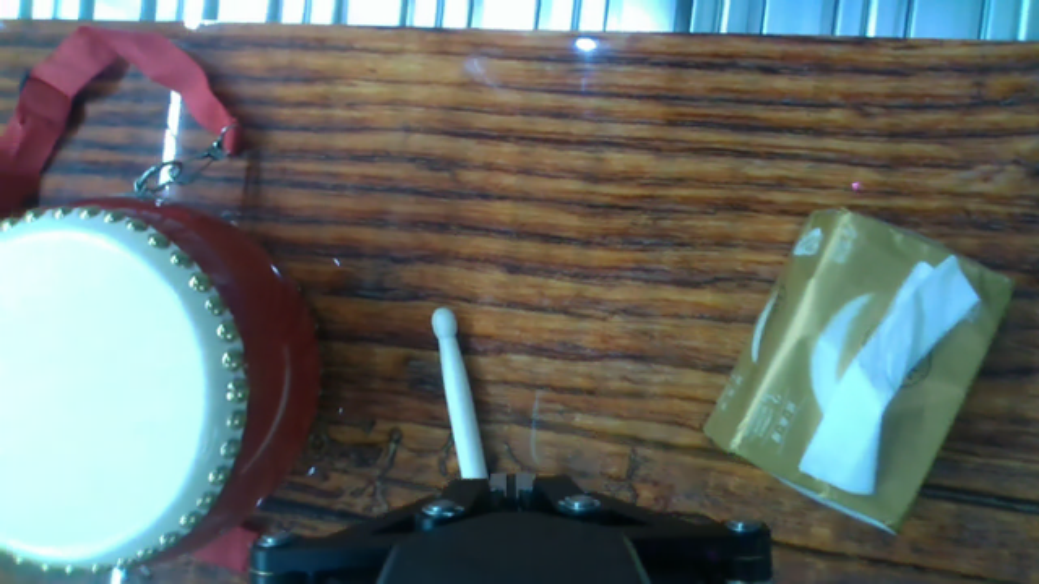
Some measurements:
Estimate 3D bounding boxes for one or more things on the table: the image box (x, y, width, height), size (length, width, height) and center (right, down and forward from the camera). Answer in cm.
- gold tissue pack: [705, 211, 308, 321]; [13.4, 9.6, 7.2]; [16.6, 3.5, 36.9] cm

